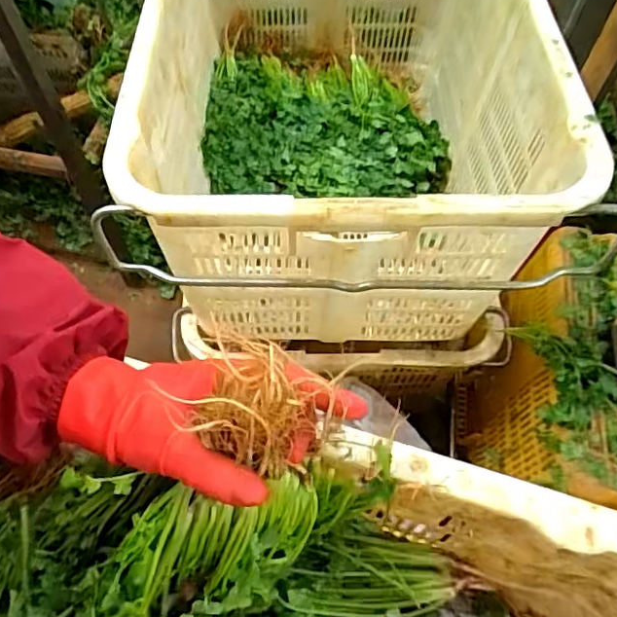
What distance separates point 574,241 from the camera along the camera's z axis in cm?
81.1

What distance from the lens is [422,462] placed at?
1.264 ft

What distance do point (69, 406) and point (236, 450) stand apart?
10.5 centimetres

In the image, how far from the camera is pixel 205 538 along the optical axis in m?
0.329

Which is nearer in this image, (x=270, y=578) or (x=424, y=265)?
(x=270, y=578)

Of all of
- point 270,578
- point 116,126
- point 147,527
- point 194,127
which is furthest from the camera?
point 194,127

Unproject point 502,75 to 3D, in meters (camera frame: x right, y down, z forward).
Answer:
(0.247, -0.299, 0.693)

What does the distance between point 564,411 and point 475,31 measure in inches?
21.60

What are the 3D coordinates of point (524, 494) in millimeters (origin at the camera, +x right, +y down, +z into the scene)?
(142, 122, 383)

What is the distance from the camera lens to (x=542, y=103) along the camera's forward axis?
0.608 metres

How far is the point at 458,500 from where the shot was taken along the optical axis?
1.251ft

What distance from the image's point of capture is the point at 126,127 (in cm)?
51.1

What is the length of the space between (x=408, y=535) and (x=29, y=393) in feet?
1.166

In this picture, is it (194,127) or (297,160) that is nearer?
(194,127)

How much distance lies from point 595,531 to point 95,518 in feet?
1.064

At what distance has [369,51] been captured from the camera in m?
1.010

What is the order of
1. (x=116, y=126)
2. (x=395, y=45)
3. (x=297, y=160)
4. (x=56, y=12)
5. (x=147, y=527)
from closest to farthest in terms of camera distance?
(x=147, y=527)
(x=116, y=126)
(x=297, y=160)
(x=395, y=45)
(x=56, y=12)

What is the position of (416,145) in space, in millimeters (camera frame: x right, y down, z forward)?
(174, -268, 885)

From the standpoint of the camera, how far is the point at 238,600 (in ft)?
1.136

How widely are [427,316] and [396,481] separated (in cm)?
38.0

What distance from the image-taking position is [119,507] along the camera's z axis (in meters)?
0.370

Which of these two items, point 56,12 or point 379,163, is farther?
point 56,12

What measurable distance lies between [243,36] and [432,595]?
90.4cm
